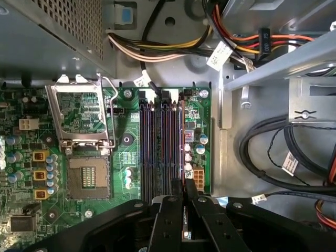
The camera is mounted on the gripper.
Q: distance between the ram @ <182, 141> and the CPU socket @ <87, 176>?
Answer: 98 mm
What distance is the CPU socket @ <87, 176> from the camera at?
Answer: 200 mm
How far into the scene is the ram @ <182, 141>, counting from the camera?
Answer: 193 mm
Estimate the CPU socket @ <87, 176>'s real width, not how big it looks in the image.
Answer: 41 mm
